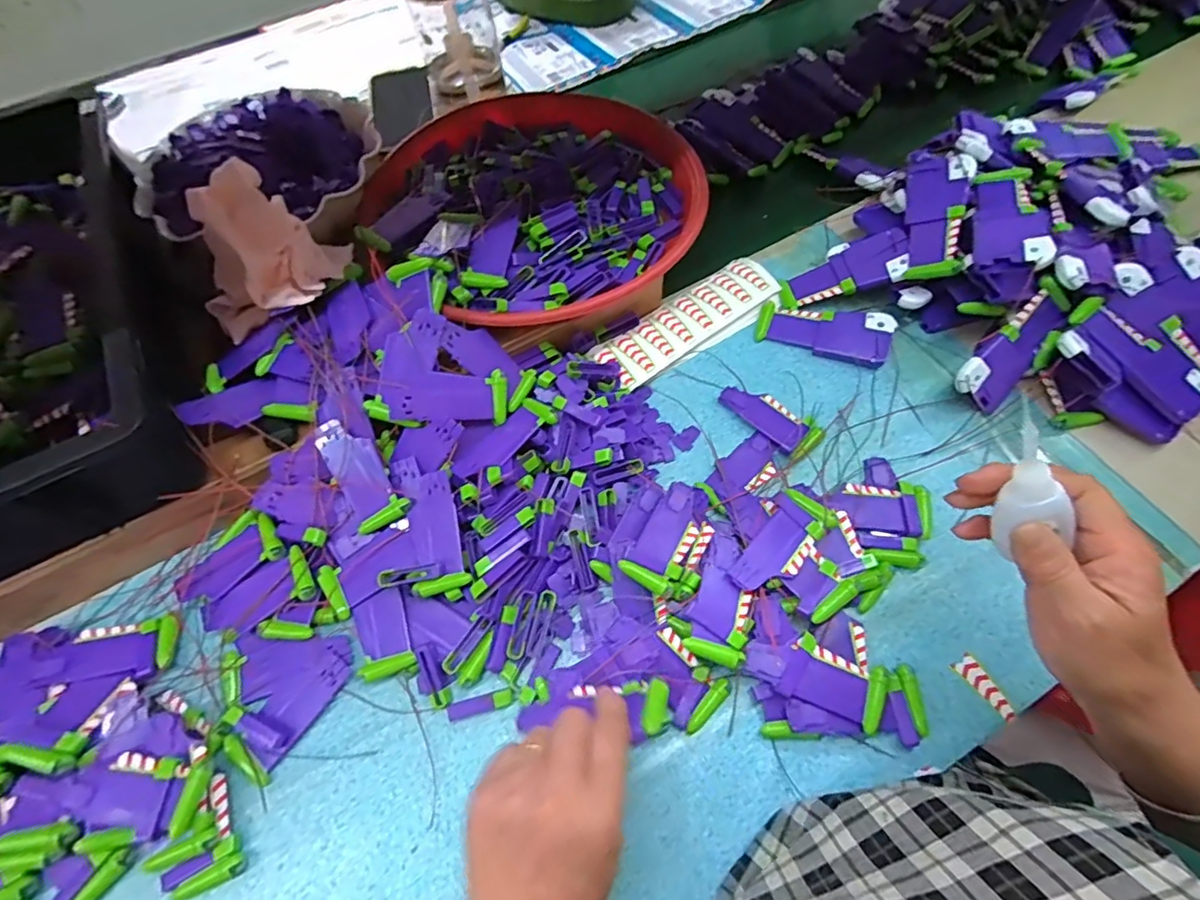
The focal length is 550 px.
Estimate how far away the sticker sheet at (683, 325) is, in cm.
52.9
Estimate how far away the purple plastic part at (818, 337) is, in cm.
51.5
